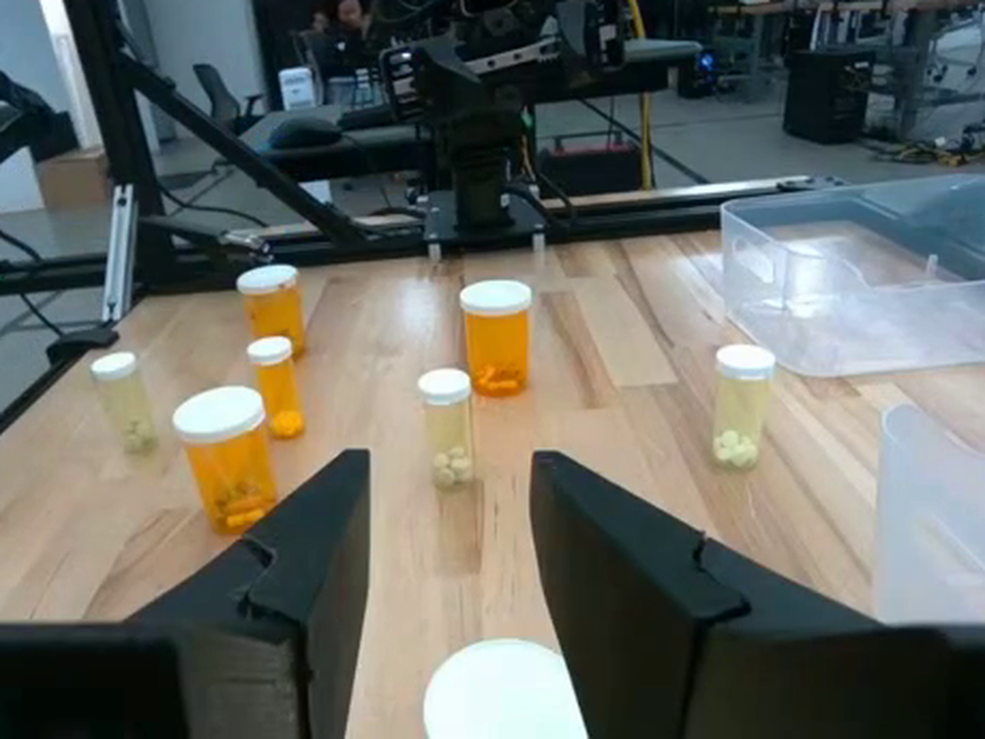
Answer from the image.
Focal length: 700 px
Side offset from my fingertips to the white cap located at <219, 414>? No need to be exact. Say it as you would aloud. -> left: ten centimetres
Measure how far the bottle located at <444, 386> is from the gripper's fingertips. No need to be exact. Say it as you would aloud. -> twenty-four centimetres
Report the distance the white cap located at <219, 414> lies ahead of the fingertips along the gripper's heading. No need to be exact. Say it as you would aloud. -> twenty-two centimetres
